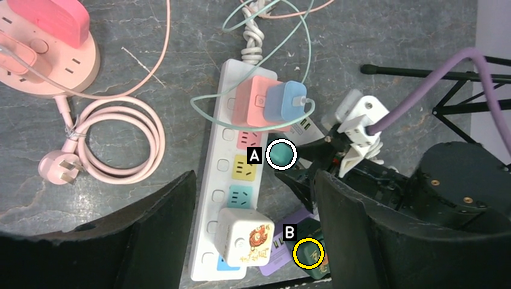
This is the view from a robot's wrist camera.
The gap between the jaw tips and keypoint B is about 9.3 inches.
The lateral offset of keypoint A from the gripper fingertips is 1.3 inches right.
